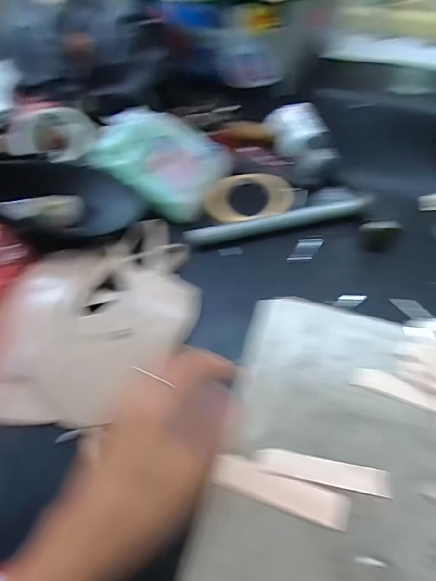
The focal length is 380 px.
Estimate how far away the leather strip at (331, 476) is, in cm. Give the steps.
Edges: (255, 458), (390, 485)
Physical span ≈ 10.4 cm
Span in the image = sqrt((390 - 255)^2 + (485 - 458)^2) = 138 px
Depth = focal length * physical span / span in the image = 380 * 10.4 / 138 = 28.6 cm
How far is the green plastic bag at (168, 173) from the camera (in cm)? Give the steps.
Edges: (108, 119), (210, 188)
Physical span ≈ 15.6 cm
Span in the image = sqrt((210 - 108)^2 + (188 - 119)^2) = 123 px
Depth = focal length * physical span / span in the image = 380 * 15.6 / 123 = 48.2 cm
